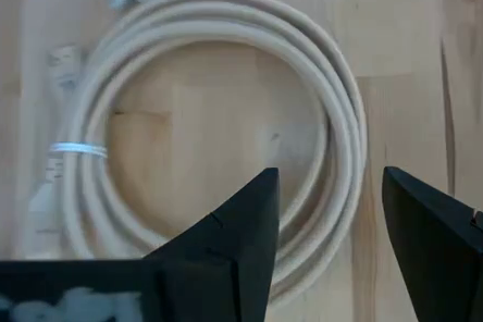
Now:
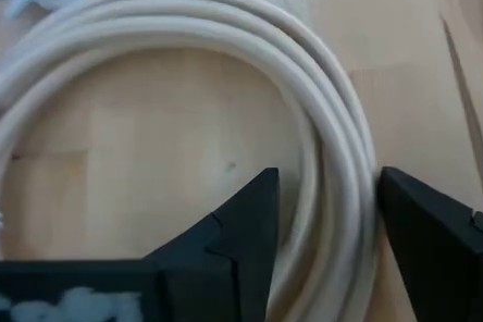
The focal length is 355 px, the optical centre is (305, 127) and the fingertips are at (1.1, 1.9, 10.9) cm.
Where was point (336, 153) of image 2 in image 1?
[339, 136]
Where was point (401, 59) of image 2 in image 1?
[406, 71]
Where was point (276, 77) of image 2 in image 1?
[301, 74]
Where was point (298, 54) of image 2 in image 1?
[319, 59]
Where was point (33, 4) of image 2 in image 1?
[131, 0]
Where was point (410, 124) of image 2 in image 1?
[403, 121]
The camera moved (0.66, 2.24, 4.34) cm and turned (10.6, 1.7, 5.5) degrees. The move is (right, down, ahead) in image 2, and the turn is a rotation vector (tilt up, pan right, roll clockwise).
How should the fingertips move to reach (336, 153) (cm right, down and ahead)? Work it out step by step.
Match in image 1: (339, 136)
Lens distortion: small
With the camera's turn undone = (339, 136) rotated by (-10.6, -1.7, -5.5) degrees = (333, 200)
Parallax in y = 200 - 153 = 47 px
Pixels from centre = 200 - 127 = 73 px
Depth = (focal length * move down - pixels from centre * move ahead) / parallax = (355 * 2.24 - 73 * 4.34) / 47 = (795.2 - 316.82) / 47 = 478.38 / 47 = 10.2 cm
Right of the camera = (x - centre x) * depth / focal length = (336 - 305) * 10.2 / 355 = 0.9 cm
Down from the camera = (y - centre y) * depth / focal length = (153 - 127) * 10.2 / 355 = 0.7 cm
Offset = (right, down, depth) - fingertips = (0.9, 0.7, 10.2) - (1.1, 1.9, 10.9) = (-0.2, -1.2, -0.7) cm
Between the fingers? maybe
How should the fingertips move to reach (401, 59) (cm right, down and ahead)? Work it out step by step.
Match in image 1: (406, 71)
Lens distortion: small
With the camera's turn undone = (406, 71) rotated by (-10.6, -1.7, -5.5) degrees = (391, 129)
Parallax in y = 129 - 59 = 70 px
Pixels from centre = 129 - 127 = 2 px
Depth = (focal length * move down - pixels from centre * move ahead) / parallax = (355 * 2.24 - 2 * 4.34) / 70 = (795.2 - 8.68) / 70 = 786.52 / 70 = 11.2 cm
Right of the camera = (x - centre x) * depth / focal length = (401 - 305) * 11.2 / 355 = 3.0 cm
Down from the camera = (y - centre y) * depth / focal length = (59 - 127) * 11.2 / 355 = -2.1 cm
Offset = (right, down, depth) - fingertips = (3.0, -2.1, 11.2) - (1.1, 1.9, 10.9) = (1.9, -4.0, 0.3) cm
Between the fingers? no
